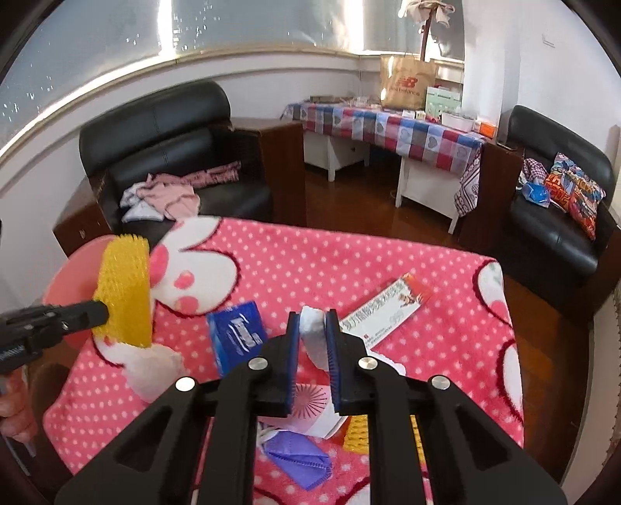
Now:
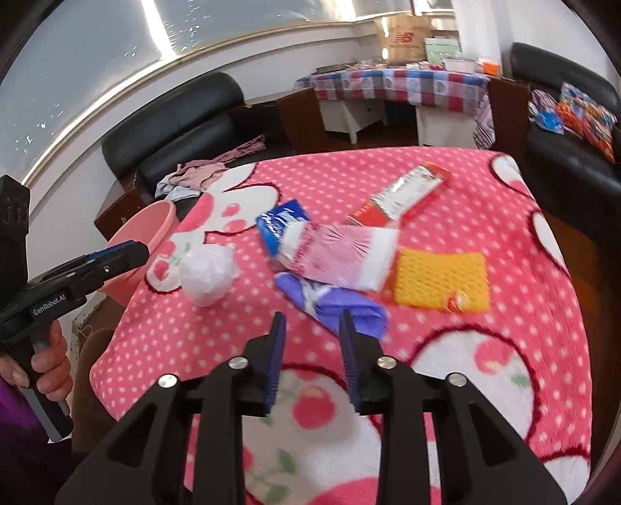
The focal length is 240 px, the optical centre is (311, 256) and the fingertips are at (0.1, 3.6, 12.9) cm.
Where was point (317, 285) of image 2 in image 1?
[267, 426]
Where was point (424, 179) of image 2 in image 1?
[402, 302]
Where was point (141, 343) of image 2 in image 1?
[91, 411]
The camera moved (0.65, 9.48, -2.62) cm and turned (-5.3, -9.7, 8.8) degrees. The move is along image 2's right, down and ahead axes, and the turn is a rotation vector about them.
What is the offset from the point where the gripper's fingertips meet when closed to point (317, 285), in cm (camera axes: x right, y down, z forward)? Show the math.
In image 1: (267, 426)
Lens distortion: too large to triangulate
Estimated depth: about 18.7 cm
Right of the camera = (x - centre x) * depth / focal length = (317 - 311) * 18.7 / 240 = 0.5 cm
Down from the camera = (y - centre y) * depth / focal length = (285 - 256) * 18.7 / 240 = 2.3 cm
Offset = (right, down, depth) - fingertips = (0.5, 2.3, 18.7) - (0.1, 3.6, 12.9) = (0.4, -1.3, 5.8) cm
If I closed now, would that point be between the fingertips? no
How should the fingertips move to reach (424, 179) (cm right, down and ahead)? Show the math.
In image 1: (402, 302)
Lens distortion: too large to triangulate
Estimated depth: about 23.7 cm
Right of the camera: about 12.7 cm
Down from the camera: about -8.6 cm
Offset = (right, down, depth) - fingertips = (12.7, -8.6, 23.7) - (0.1, 3.6, 12.9) = (12.6, -12.2, 10.8) cm
If I closed now, would that point be between the fingertips? no
